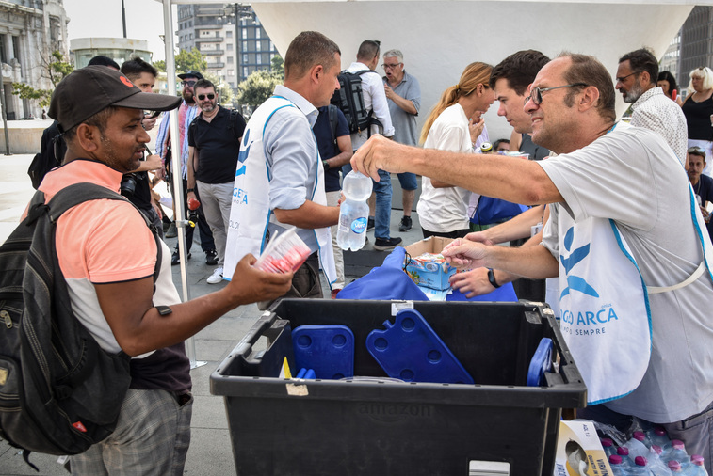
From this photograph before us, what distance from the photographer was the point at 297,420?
45.8 inches

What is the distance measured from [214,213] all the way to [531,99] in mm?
5179

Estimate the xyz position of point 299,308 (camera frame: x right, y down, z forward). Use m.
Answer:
(-0.17, 0.21, 1.67)

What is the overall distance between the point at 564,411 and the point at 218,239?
5.29 meters

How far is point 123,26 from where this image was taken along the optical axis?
974 inches

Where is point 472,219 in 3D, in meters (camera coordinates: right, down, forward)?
(0.94, -0.15, 4.45)

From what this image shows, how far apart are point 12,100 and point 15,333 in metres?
74.2

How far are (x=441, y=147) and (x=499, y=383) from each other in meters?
2.75

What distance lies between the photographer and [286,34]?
31.6ft

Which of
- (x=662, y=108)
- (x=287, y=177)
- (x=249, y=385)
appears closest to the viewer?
(x=249, y=385)

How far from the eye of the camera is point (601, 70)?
1.85 metres

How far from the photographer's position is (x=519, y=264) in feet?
7.24

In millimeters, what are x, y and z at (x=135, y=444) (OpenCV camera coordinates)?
(-690, 645, 1733)

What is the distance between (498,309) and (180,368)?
1071 millimetres

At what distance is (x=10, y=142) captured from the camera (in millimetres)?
26517

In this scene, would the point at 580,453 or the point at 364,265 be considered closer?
the point at 580,453

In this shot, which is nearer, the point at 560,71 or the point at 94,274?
the point at 94,274

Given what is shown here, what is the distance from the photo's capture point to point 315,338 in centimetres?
164

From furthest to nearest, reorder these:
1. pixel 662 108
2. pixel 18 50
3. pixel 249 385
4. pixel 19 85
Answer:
pixel 18 50
pixel 19 85
pixel 662 108
pixel 249 385

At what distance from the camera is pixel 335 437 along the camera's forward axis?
1.16 metres

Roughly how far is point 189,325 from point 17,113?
72644mm

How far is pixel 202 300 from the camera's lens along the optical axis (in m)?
1.60

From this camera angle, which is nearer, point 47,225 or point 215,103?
point 47,225
